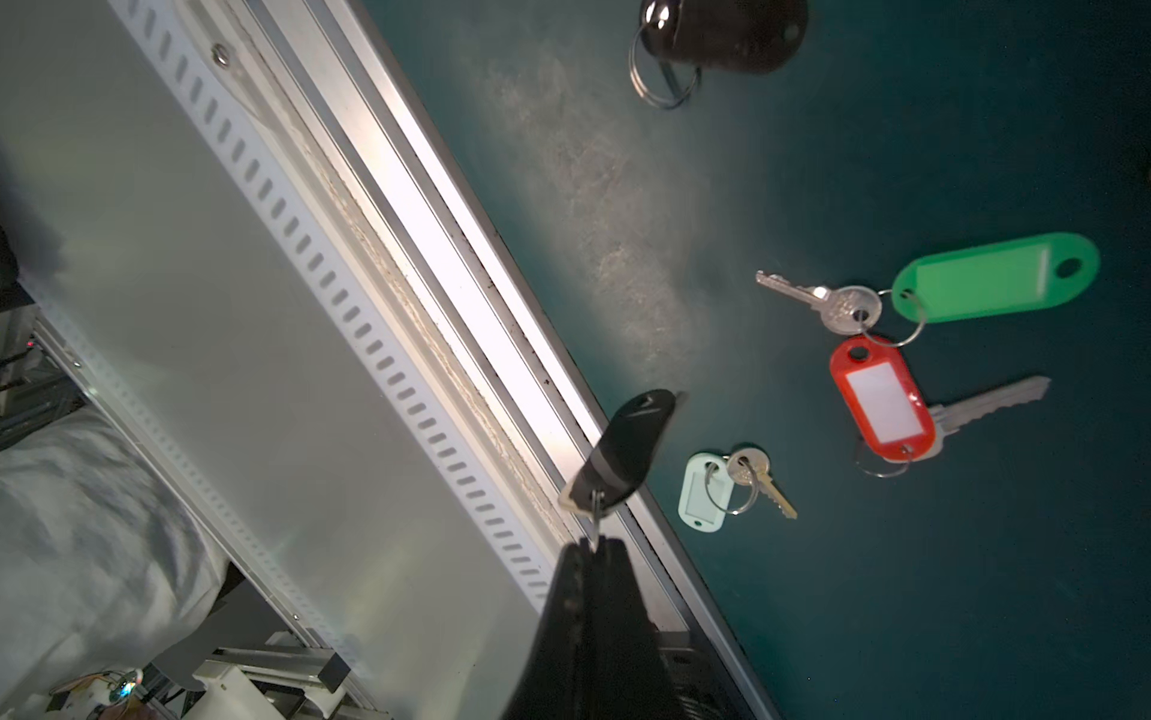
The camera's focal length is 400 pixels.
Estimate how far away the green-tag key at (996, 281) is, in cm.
12.6
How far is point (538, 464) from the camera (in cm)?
23.3
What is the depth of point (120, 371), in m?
0.387
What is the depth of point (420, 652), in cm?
39.6
